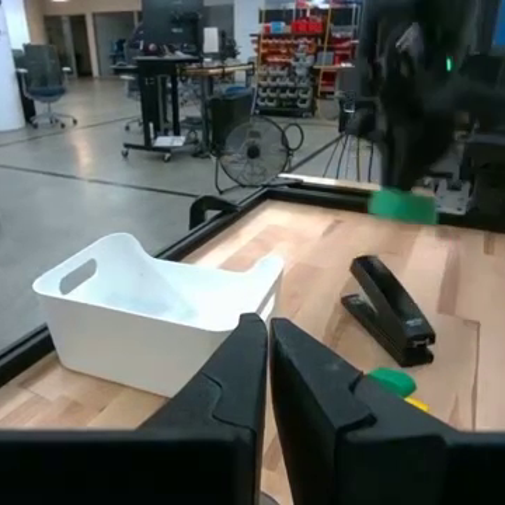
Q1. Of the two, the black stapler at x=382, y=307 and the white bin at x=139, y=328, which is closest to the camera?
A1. the white bin

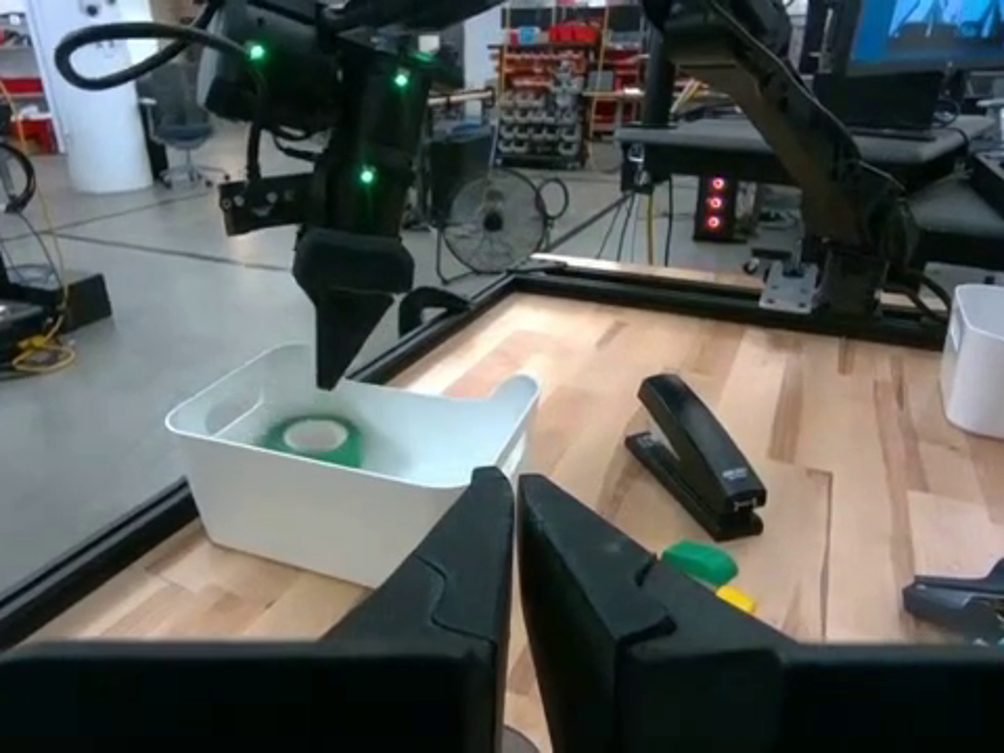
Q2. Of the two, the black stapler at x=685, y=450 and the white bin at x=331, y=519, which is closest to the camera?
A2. the white bin

